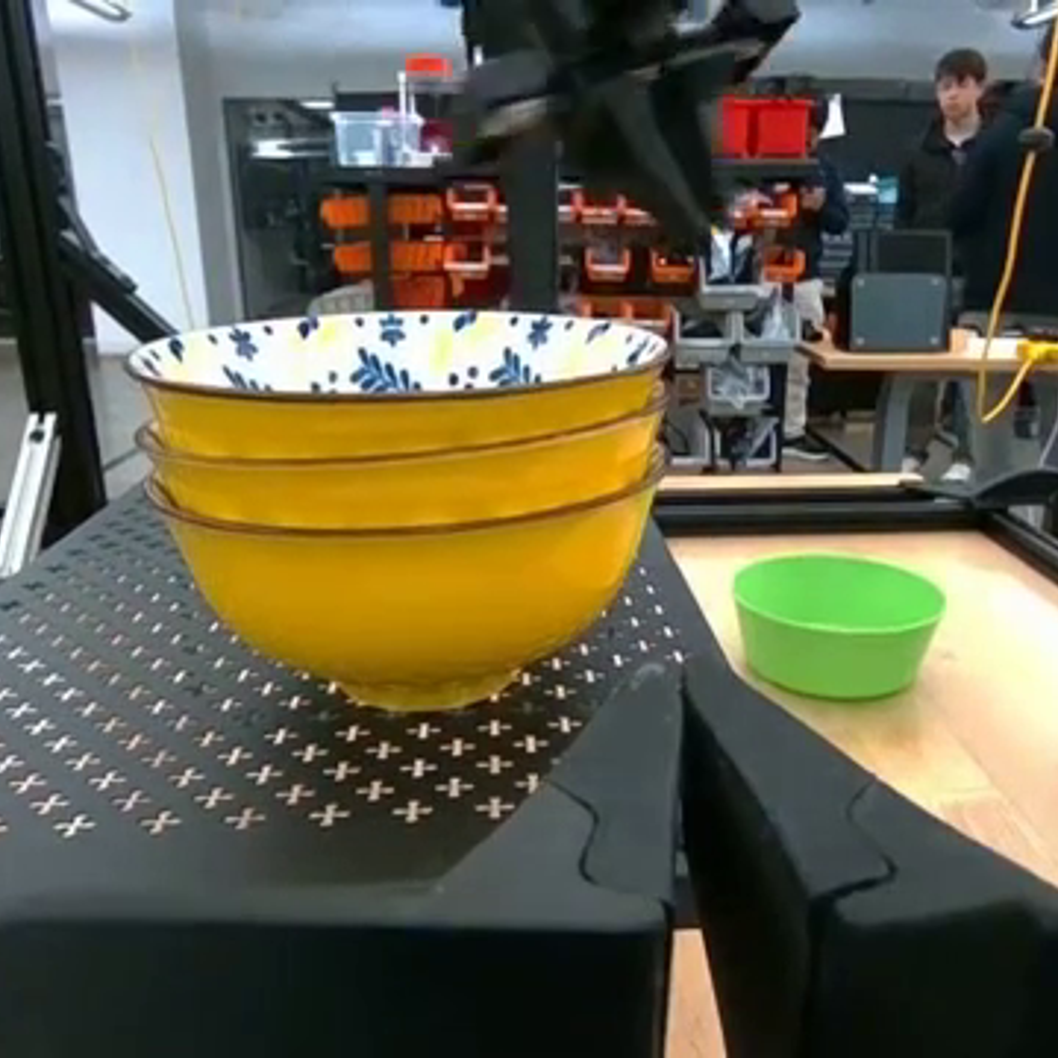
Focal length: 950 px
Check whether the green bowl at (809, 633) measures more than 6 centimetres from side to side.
Yes
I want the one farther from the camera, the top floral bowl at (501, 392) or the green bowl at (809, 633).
Looks like the green bowl.
